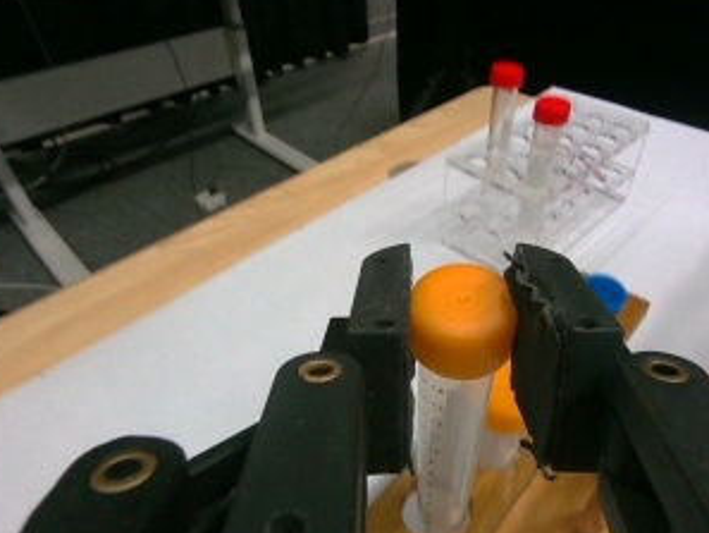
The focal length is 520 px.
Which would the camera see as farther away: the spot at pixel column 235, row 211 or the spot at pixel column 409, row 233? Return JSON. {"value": "spot at pixel column 235, row 211"}
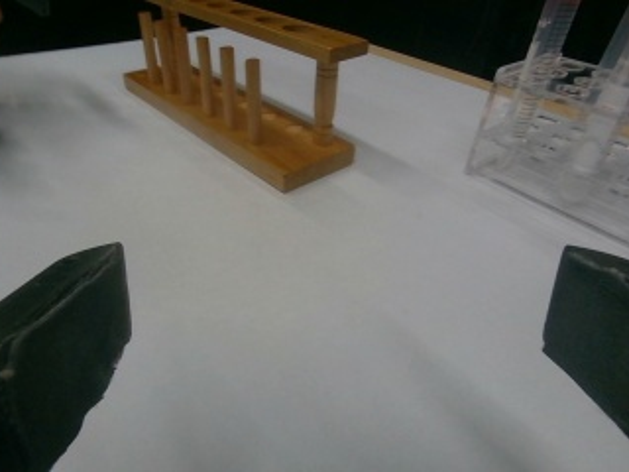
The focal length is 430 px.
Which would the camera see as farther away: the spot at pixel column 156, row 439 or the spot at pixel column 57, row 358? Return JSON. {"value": "spot at pixel column 156, row 439"}
